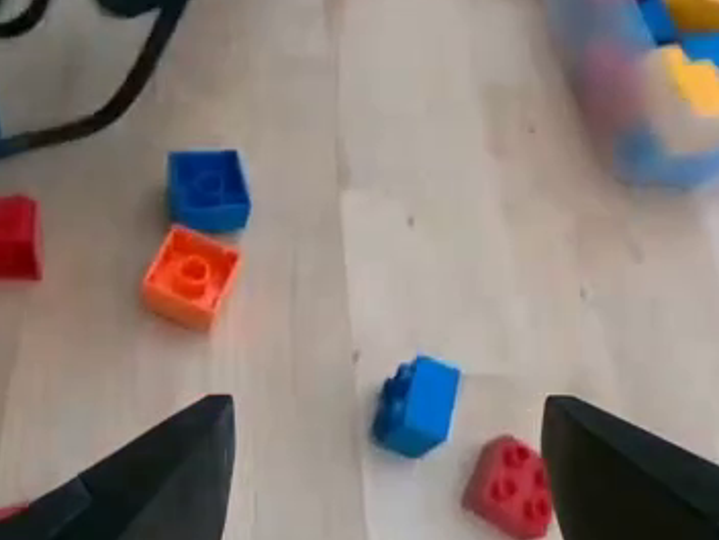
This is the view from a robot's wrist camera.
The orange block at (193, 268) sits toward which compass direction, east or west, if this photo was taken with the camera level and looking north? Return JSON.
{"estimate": "west"}
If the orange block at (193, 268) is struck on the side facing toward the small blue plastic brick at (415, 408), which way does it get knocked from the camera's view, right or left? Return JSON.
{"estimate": "left"}
